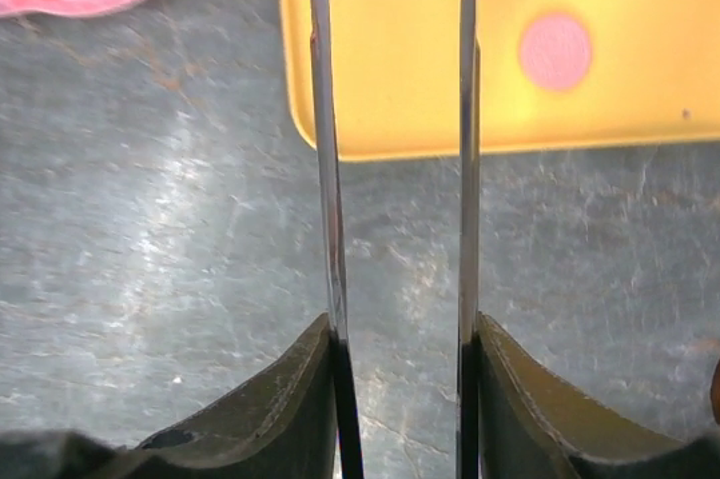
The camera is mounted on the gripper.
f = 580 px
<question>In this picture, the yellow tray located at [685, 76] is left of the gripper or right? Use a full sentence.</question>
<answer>To grasp the yellow tray, the jaws have to slide right.</answer>
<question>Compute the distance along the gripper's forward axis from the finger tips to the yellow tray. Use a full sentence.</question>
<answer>Counting only the direction the gripper points, the yellow tray is ahead of the jaw tips by 23.6 centimeters.</answer>
